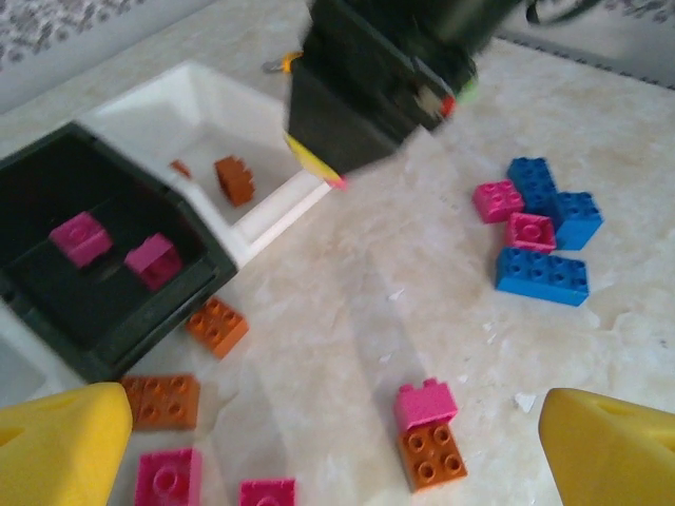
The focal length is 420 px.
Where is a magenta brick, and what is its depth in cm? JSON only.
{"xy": [429, 405], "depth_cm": 24.6}
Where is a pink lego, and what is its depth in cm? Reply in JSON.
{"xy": [80, 237], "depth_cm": 32.7}
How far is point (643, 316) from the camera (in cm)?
31.4
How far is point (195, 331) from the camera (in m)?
0.289
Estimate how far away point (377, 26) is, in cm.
14.6
